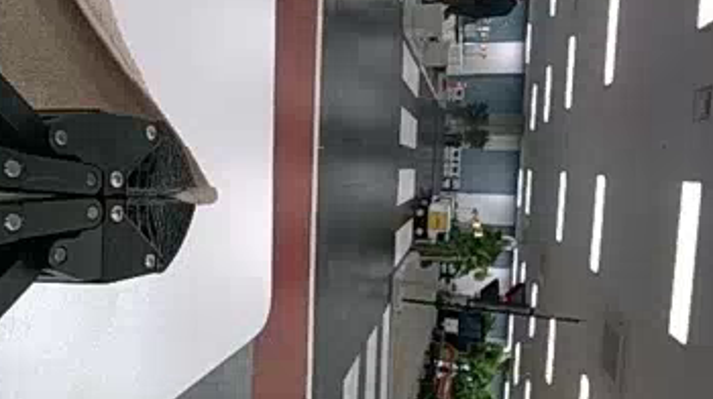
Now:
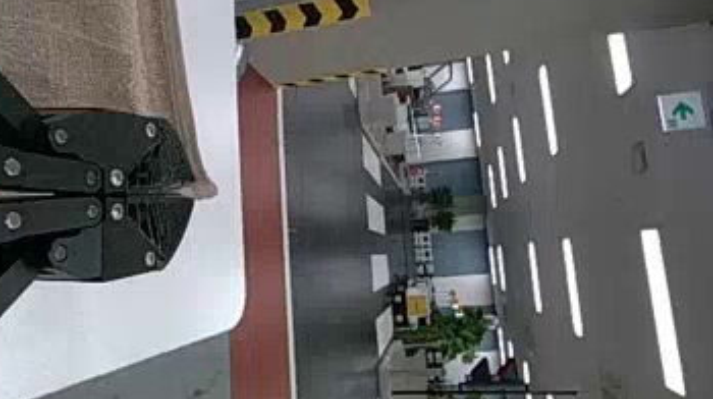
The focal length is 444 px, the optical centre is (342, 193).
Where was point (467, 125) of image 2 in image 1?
[518, 37]
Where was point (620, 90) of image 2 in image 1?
[701, 23]
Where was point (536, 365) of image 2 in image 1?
[545, 291]
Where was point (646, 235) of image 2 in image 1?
[688, 187]
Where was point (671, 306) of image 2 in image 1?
[695, 261]
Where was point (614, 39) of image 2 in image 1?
out of view
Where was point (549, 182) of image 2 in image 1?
[596, 113]
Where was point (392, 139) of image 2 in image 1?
[434, 49]
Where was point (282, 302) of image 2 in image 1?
[307, 216]
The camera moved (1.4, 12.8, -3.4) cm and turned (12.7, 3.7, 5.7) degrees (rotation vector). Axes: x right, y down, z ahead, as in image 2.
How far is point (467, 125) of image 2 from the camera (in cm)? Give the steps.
Match in image 1: (518, 37)
Lens distortion: small
Without the rotation = (518, 37) rotated by (-12.7, -3.7, -5.7) degrees = (467, 129)
Disparity in y = 129 - 125 = 4 px, too small to triangulate
Depth by eye: about 1306.9 cm
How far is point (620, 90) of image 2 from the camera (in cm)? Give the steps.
Match in image 1: (701, 23)
Lens distortion: small
Without the rotation = (701, 23) rotated by (-12.7, -3.7, -5.7) degrees = (624, 104)
Disparity in y = 104 - 90 = 14 px
Pixels from centre = 104 - 193 = -89 px
Depth = (focal length * move down - pixels from centre * move ahead) / disparity = (444 * 12.8 - (-89) * (-3.4)) / 14 = (5683.2 - 302.6) / 14 = 5380.6 / 14 = 384.3 cm
